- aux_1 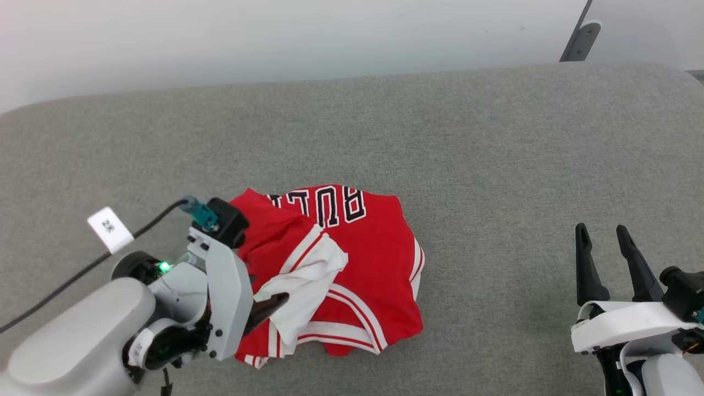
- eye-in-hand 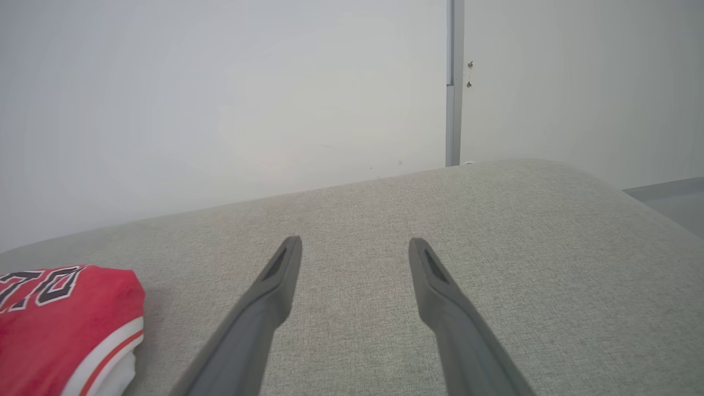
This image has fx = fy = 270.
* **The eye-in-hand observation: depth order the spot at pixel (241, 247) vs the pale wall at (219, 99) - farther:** the pale wall at (219, 99)
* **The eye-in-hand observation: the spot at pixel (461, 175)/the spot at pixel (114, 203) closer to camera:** the spot at pixel (461, 175)
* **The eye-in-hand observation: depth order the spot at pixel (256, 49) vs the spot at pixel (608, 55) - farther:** the spot at pixel (608, 55)
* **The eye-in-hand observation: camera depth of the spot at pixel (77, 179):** 53.0 centimetres
